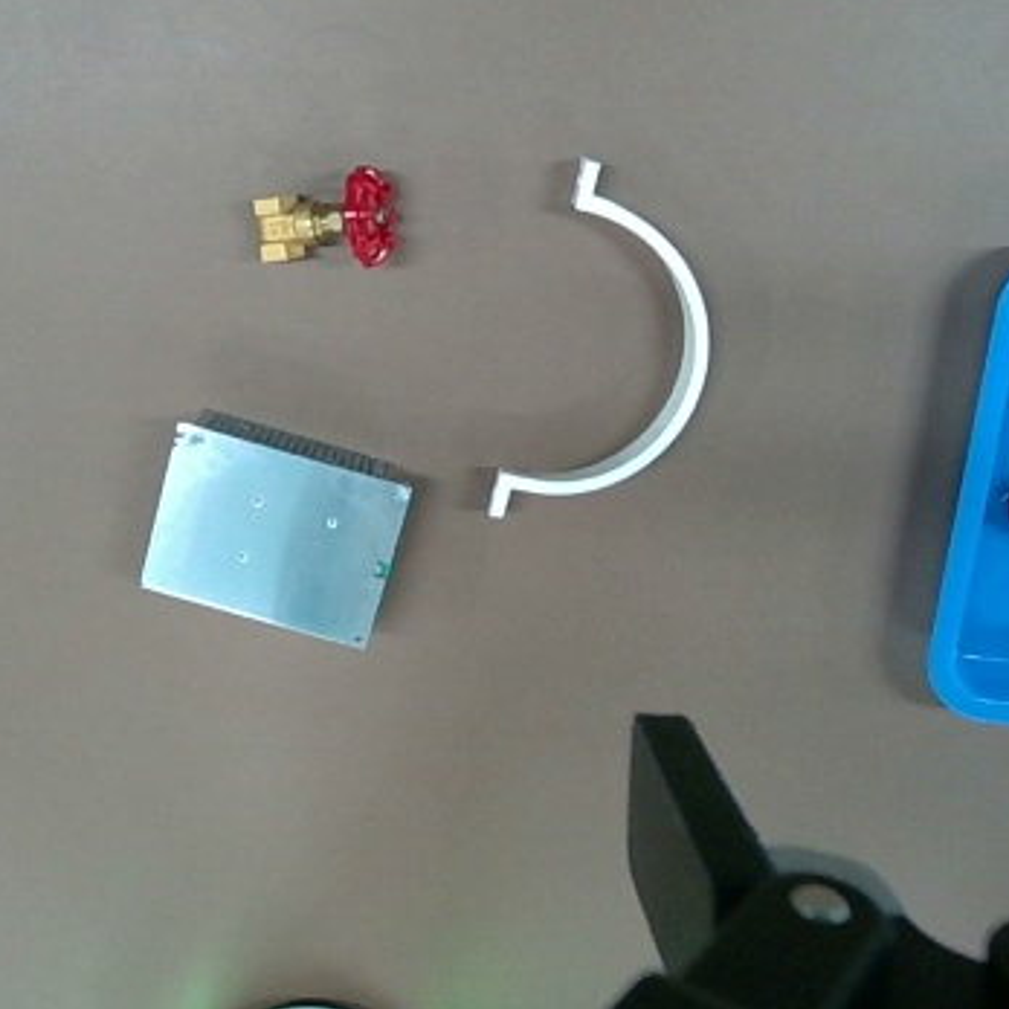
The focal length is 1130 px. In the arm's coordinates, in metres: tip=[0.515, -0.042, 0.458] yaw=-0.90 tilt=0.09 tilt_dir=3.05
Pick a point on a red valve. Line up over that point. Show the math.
Red valve: pixel (369, 216)
Spot straight below the gripper: (402, 336)
Error right in the image: about -0.015 m
Error up in the image: about 0.068 m
Image right, in the arm's axes = (cos(yaw), sin(yaw)) = (cos(-0.90), sin(-0.90)) = (0.622, -0.783)
Image up, in the arm's axes = (-sin(yaw), cos(yaw)) = (0.783, 0.622)
Move = error right * image right + error up * image up = -0.015 * (0.622, -0.783) + 0.068 * (0.783, 0.622) = (0.044, 0.054) m
New position = tip + move = (0.515, -0.042) + (0.044, 0.054) = (0.559, 0.012) m
Length of the move = sqrt(0.044^2 + 0.054^2) = 0.070 m
Lined up before moving (within 0.02 m)? 0.070 >= 0.02, so no
